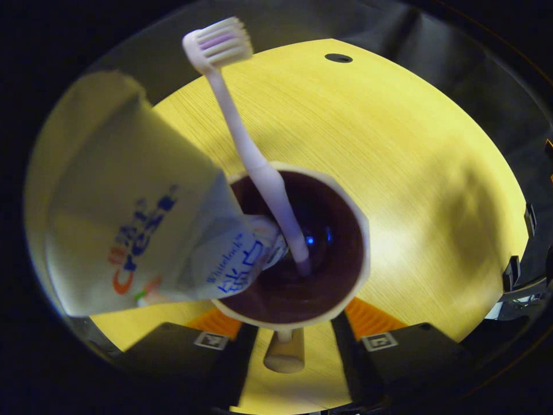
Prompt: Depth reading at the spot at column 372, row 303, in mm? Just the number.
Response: 151

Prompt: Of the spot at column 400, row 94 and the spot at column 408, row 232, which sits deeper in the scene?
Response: spot at column 400, row 94

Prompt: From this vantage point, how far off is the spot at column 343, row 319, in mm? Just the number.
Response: 81

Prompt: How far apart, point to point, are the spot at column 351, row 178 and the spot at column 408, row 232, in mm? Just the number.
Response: 93

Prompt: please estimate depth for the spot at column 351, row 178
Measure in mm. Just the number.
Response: 178

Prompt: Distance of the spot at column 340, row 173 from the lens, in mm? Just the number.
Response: 180

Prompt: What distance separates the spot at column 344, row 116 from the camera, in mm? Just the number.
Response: 192

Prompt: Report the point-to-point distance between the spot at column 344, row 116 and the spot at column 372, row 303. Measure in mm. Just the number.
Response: 249

